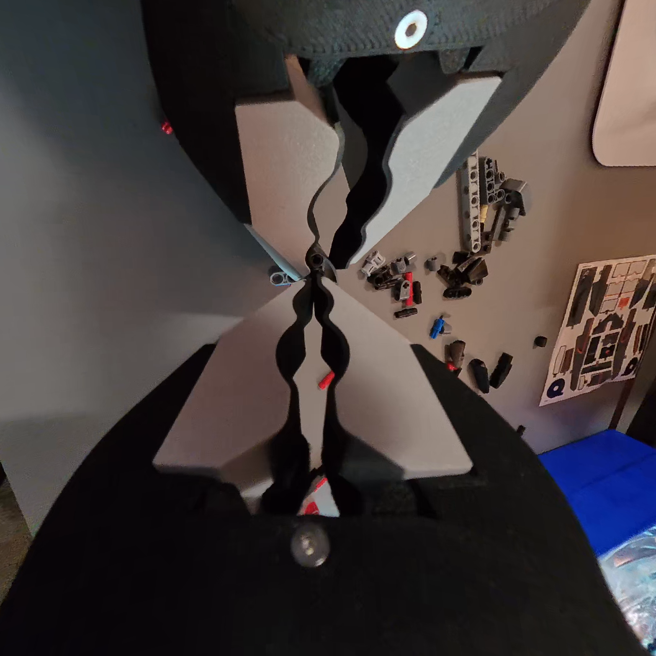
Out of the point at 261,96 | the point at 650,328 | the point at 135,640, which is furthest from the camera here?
the point at 650,328

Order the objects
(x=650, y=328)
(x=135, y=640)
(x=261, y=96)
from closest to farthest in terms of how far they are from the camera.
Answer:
(x=135, y=640)
(x=261, y=96)
(x=650, y=328)

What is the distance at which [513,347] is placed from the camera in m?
0.31

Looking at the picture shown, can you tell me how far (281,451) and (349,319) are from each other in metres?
0.05

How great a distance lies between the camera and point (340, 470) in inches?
3.10

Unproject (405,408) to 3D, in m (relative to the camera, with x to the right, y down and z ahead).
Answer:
(0.017, 0.018, 0.078)

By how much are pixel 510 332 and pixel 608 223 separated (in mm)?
127

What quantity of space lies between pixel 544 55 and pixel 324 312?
91 mm

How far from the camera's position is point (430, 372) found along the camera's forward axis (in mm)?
88

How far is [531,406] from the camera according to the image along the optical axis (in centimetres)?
36.1

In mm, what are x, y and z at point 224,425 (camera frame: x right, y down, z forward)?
(-22, 21, 72)

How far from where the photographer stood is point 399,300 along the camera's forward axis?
23.1cm

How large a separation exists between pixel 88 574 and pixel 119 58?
175mm

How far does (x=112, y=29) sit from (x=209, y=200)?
7.3 cm

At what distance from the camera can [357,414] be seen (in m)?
0.08

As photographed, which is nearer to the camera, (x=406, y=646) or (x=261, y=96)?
(x=406, y=646)

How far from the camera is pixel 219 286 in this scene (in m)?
0.18

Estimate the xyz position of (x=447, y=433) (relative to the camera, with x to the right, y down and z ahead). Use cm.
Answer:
(2.5, 2.2, 7.3)

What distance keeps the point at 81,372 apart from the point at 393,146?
180 millimetres

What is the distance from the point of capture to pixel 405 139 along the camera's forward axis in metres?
0.09

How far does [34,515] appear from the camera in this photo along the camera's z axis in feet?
0.61

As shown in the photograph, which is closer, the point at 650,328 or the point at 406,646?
the point at 406,646
